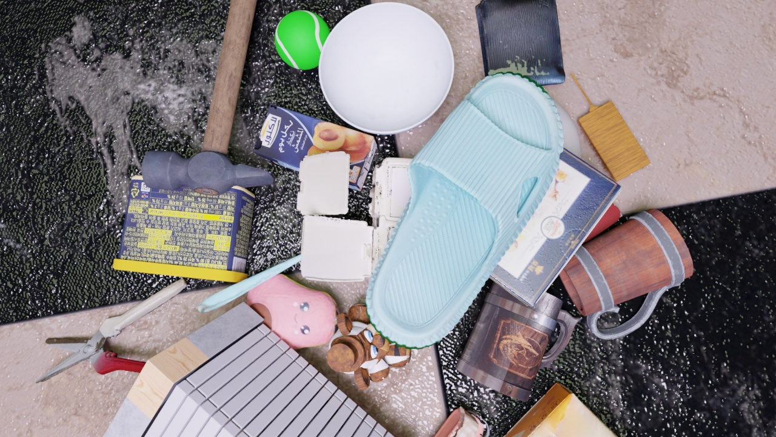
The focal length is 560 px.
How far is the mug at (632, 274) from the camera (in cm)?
58.6
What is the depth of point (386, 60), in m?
0.588
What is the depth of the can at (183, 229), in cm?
62.7
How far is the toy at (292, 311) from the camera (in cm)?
61.6
